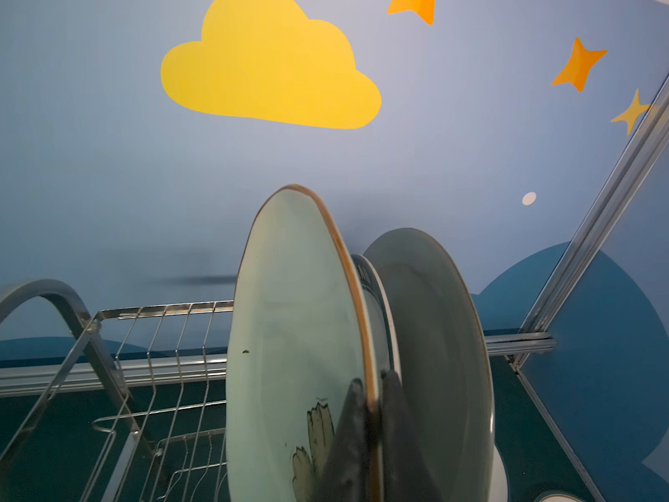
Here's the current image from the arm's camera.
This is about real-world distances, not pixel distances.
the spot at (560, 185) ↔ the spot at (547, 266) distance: 0.189 m
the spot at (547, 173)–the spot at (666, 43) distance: 0.207 m
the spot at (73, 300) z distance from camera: 0.264 m
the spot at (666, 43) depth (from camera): 0.334 m
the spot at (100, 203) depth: 0.404 m
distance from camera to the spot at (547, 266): 0.571 m
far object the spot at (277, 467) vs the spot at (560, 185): the spot at (560, 185)
